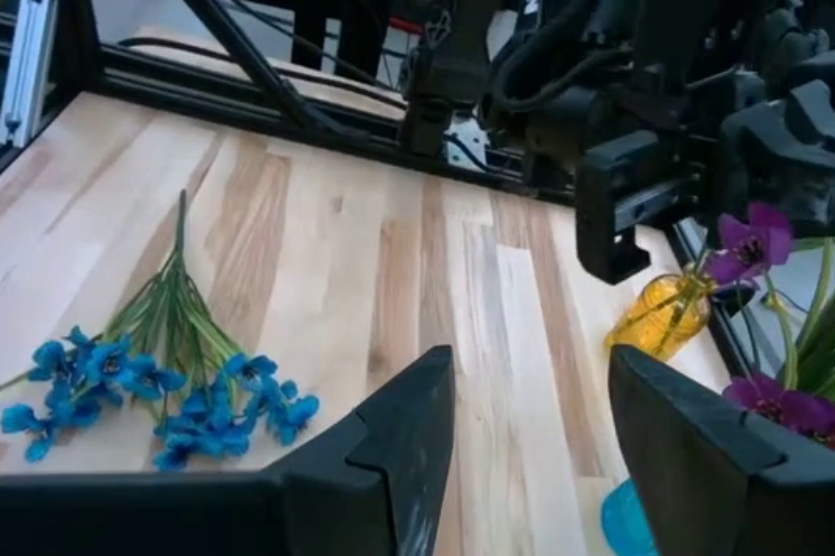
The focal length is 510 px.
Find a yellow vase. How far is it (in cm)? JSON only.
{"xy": [667, 316], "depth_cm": 47.0}
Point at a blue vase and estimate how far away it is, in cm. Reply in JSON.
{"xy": [622, 513], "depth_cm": 37.5}
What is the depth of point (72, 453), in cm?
30.7
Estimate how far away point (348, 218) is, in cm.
52.5
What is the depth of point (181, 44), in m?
0.612
